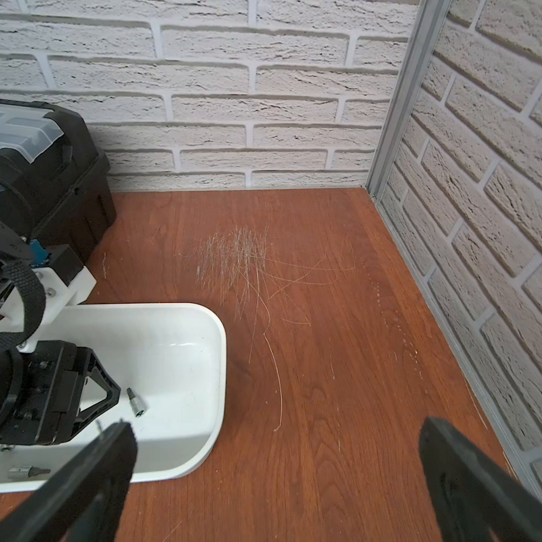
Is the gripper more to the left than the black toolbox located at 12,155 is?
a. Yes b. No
b

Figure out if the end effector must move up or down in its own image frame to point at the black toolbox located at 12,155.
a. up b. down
a

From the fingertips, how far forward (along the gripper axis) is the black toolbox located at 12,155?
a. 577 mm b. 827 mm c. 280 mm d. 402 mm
c

